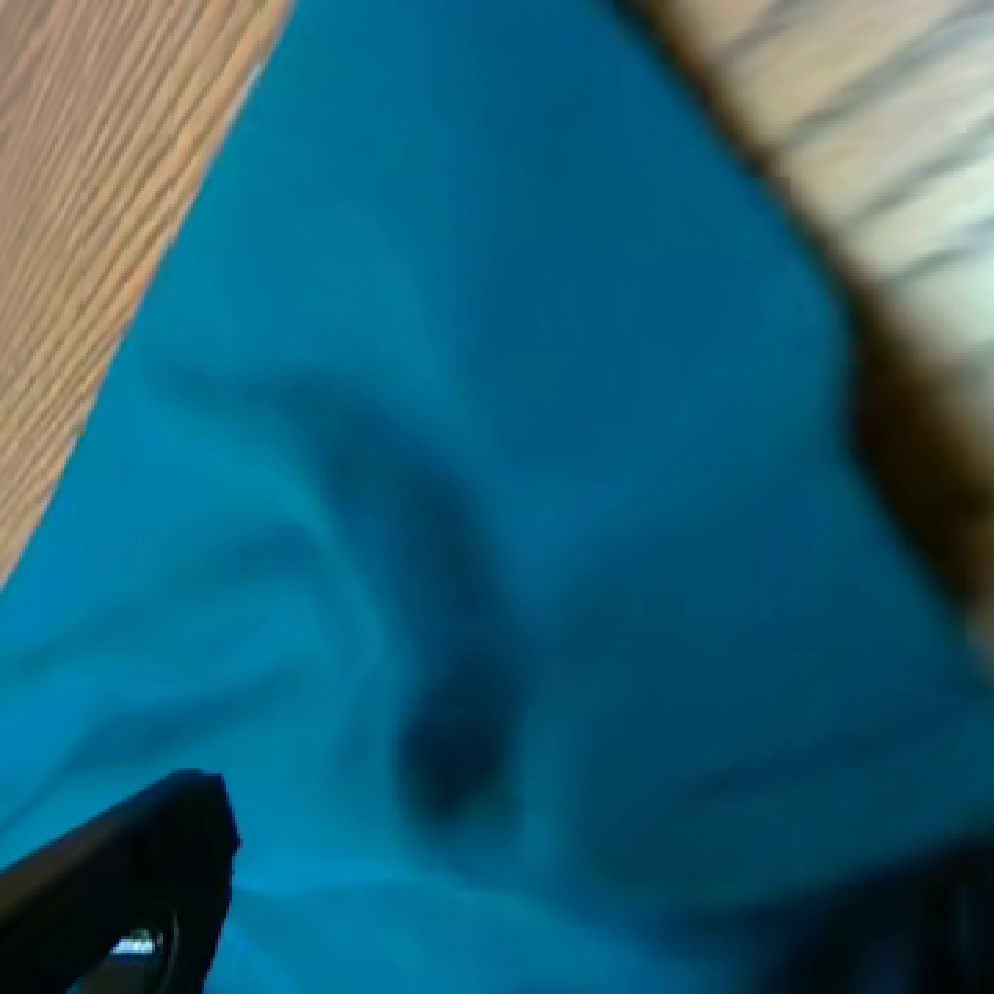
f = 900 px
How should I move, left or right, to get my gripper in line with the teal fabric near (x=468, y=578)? I'm going with left.
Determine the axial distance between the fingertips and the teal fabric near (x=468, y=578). Approximately 1.6 inches.
